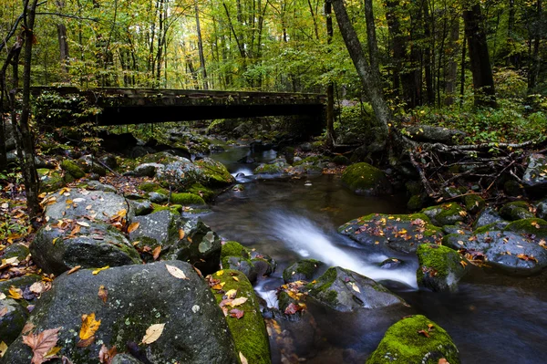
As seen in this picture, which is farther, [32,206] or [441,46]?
[441,46]

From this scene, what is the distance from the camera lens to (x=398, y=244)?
6.69 meters

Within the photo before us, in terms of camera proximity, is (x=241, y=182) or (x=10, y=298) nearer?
(x=10, y=298)

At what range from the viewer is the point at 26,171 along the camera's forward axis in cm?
429

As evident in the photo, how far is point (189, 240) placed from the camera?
15.0ft

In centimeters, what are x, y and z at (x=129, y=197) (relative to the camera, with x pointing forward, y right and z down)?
(687, -322, 35)

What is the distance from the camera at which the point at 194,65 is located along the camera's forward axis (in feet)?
141

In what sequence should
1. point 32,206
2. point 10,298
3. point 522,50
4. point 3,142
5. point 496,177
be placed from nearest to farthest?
point 10,298, point 32,206, point 3,142, point 496,177, point 522,50

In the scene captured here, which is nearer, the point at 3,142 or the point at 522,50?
the point at 3,142

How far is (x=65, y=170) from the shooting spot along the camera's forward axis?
26.2ft

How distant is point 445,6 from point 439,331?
13491 millimetres

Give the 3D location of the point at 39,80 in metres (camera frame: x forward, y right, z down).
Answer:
(15.97, -12.18, -5.27)

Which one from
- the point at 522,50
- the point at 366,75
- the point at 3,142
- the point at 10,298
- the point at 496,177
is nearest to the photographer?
the point at 10,298

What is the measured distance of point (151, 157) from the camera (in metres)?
11.2

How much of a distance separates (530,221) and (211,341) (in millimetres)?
6651

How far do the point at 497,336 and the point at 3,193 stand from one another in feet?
28.9

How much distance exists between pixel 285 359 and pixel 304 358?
9.5 inches

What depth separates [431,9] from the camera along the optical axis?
12758 mm

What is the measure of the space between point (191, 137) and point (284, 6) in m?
12.0

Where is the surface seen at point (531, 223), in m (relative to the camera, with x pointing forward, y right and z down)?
(5.96, 5.01, 0.82)

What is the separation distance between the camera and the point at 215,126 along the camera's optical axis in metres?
30.3

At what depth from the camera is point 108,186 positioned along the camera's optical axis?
7020mm

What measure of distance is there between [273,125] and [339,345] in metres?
22.9
